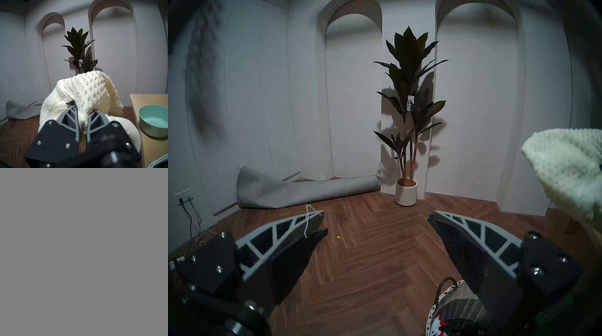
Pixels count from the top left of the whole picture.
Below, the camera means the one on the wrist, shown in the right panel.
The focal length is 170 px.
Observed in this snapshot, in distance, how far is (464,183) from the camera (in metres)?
1.762

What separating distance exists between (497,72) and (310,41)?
197.0cm

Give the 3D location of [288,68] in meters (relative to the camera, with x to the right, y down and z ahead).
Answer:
(-1.131, -1.204, 1.811)

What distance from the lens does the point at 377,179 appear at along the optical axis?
1.897 meters

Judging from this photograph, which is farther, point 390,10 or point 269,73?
point 269,73

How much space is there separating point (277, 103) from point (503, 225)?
104.11 inches

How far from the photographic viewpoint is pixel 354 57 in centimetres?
173.7

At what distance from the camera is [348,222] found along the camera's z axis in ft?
4.612

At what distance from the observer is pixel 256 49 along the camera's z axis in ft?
4.495

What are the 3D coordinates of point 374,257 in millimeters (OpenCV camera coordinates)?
(-45, 599, 1043)

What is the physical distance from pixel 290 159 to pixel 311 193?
2.415 ft

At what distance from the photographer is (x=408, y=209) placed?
1579 millimetres

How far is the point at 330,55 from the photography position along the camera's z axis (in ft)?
5.965

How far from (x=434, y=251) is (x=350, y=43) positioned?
7.132 ft

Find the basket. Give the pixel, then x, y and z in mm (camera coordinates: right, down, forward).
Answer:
[456, 302], at (300, 544, 564)

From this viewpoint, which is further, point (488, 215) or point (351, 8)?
point (351, 8)

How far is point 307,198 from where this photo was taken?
169.4cm

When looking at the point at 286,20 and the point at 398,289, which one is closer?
the point at 398,289
